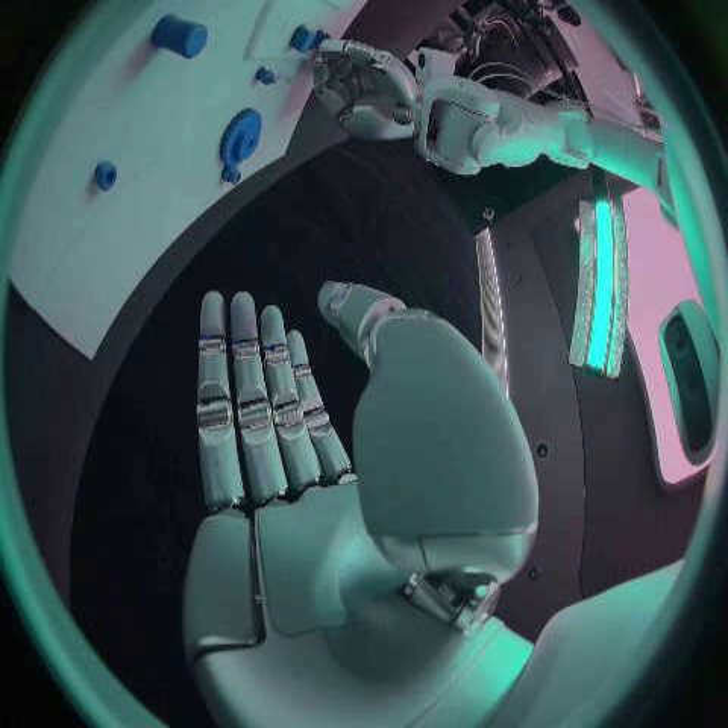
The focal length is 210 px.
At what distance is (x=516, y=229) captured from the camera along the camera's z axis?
6.038 ft

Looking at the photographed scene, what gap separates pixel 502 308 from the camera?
183.6 cm

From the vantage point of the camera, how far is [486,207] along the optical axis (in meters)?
2.07

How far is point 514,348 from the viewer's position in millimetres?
1618

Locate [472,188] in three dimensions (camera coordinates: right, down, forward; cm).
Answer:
(142.5, -175.8, 199.2)

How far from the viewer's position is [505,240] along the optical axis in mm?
1953

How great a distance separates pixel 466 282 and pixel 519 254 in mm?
856

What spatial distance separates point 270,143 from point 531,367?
2058mm

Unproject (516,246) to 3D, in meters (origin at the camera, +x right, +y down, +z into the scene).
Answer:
(1.818, -1.082, 1.812)

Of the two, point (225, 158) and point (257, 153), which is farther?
point (257, 153)

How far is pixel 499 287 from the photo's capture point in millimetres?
1928

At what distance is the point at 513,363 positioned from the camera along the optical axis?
1.59 m

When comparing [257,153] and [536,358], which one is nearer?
[257,153]

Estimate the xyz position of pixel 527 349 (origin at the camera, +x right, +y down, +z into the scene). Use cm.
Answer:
(153.4, -9.9, 150.3)

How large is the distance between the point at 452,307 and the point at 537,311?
0.98 meters

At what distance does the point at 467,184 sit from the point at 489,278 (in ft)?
3.29

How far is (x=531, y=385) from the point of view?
1383mm

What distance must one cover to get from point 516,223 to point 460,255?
42.81 inches

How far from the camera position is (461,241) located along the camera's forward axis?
1848 millimetres

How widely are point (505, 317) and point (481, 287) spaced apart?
0.51 metres

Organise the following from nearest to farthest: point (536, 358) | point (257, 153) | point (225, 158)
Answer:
point (225, 158)
point (257, 153)
point (536, 358)

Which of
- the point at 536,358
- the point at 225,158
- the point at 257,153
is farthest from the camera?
the point at 536,358
